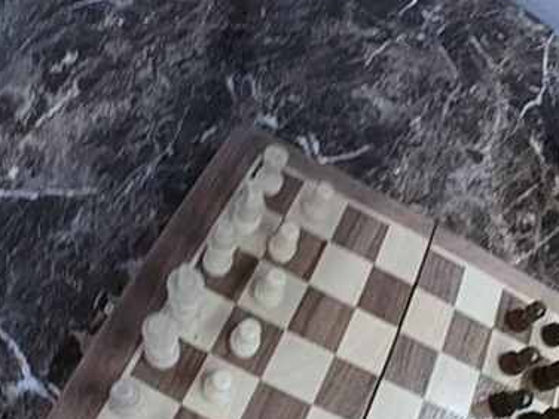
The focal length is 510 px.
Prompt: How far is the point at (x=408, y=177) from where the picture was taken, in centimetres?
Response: About 36.9 centimetres.

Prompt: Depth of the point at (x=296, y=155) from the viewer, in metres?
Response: About 0.325 metres.

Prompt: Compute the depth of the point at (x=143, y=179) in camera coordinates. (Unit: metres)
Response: About 0.324 metres.

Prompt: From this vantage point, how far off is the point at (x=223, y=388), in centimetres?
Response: About 23.4 centimetres.

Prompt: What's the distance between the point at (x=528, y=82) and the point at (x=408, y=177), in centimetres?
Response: About 21.5 centimetres.

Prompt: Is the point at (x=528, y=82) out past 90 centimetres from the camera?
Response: No.

